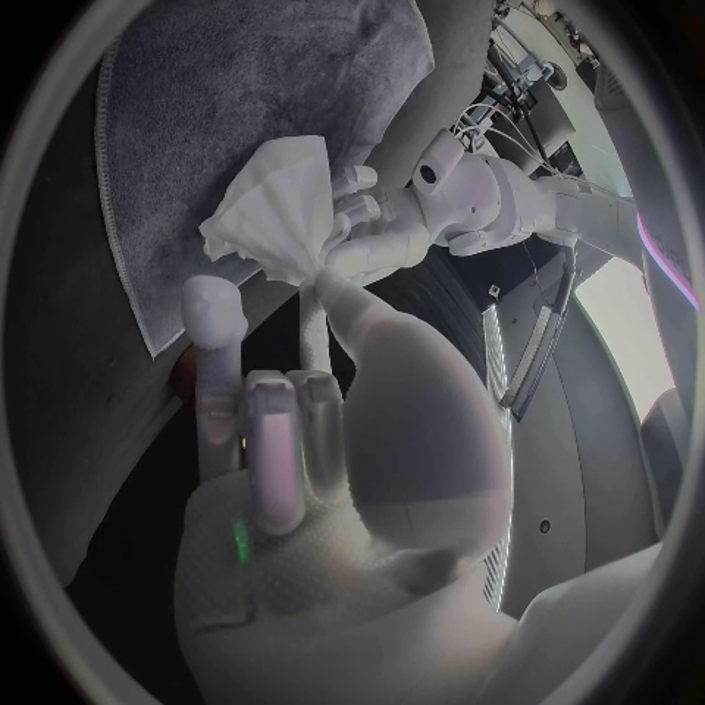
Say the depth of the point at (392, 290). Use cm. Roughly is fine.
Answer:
141 cm or so.
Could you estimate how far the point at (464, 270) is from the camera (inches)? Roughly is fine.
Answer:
Depth: 88 in.
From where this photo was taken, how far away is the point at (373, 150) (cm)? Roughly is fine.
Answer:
Somewhere near 25 cm.
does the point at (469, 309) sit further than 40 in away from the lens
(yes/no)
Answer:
Yes
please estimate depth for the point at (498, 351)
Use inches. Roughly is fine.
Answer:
It's 72 in away.
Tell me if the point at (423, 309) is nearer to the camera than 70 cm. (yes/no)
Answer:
No
